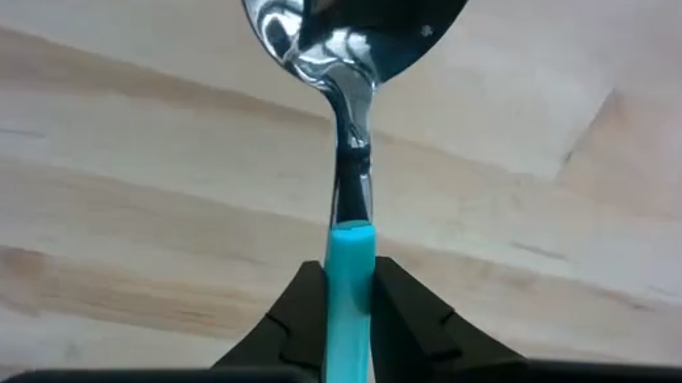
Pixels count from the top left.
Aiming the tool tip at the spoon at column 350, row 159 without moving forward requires 0.0 cm to the right and 3.3 cm up.
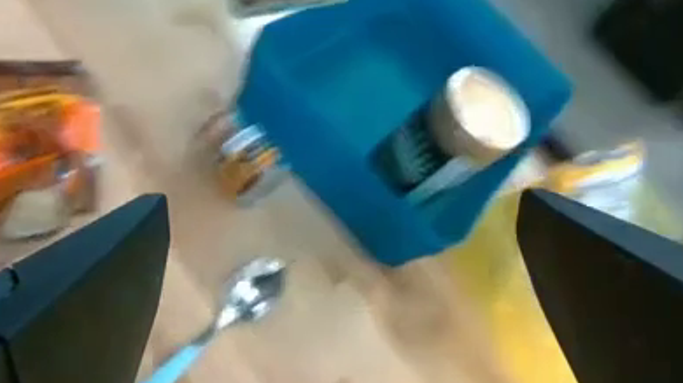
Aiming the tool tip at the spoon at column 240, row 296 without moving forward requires 4.8 cm to the left and 15.2 cm down.
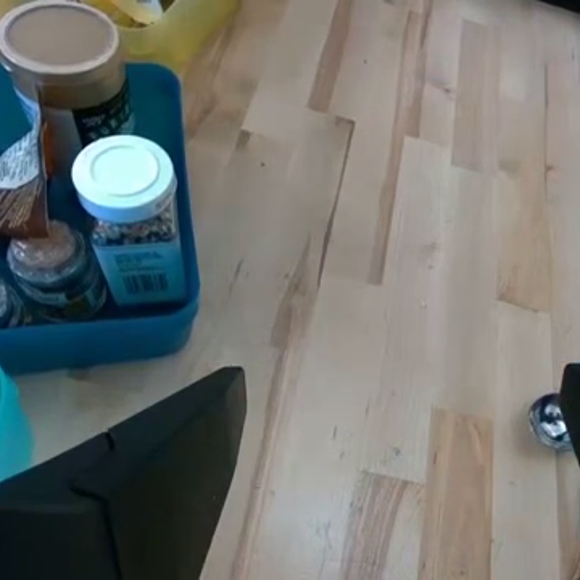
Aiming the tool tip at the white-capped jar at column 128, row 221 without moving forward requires 11.9 cm to the left and 0.4 cm up.
